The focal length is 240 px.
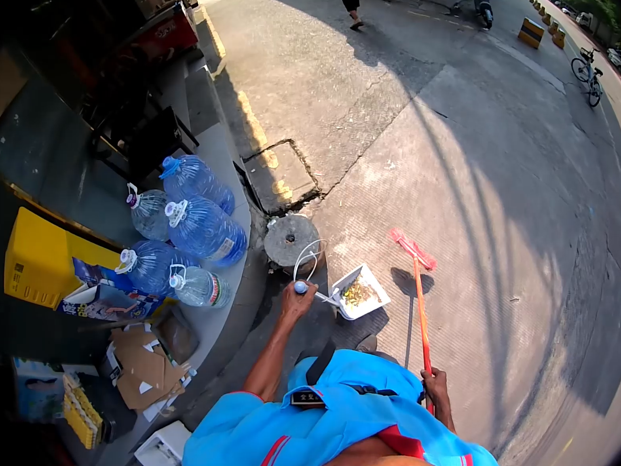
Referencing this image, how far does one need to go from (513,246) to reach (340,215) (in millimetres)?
1273

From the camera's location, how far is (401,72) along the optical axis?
1.879 m

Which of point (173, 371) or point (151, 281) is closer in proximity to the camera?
point (151, 281)

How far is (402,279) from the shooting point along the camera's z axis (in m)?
1.376

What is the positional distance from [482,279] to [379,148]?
3.883 feet

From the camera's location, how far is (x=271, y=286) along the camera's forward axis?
155.2 cm

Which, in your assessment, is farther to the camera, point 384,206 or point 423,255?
point 384,206

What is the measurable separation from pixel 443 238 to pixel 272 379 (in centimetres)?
134.7

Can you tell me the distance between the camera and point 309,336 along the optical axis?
1337 millimetres

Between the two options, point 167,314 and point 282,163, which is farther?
point 282,163

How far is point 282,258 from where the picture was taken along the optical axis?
1169 millimetres

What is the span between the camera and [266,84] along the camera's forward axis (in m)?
2.028

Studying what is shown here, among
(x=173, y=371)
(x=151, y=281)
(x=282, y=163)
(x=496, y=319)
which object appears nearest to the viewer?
(x=151, y=281)

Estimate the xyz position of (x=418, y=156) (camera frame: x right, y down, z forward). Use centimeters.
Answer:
(79.2, -56.2, 159.8)

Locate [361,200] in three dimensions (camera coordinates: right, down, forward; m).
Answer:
(0.331, -0.211, 1.563)

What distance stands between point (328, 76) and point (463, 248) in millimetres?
1905

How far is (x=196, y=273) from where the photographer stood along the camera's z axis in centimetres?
93.6

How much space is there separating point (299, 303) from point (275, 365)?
0.164 metres

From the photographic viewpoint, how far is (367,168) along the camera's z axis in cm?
164.3

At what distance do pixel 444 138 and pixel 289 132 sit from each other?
1243mm

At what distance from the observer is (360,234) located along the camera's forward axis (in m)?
1.526

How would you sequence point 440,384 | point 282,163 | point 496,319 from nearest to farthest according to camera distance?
point 440,384
point 496,319
point 282,163

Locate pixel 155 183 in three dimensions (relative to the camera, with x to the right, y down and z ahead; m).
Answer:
(-0.966, -0.300, 1.268)
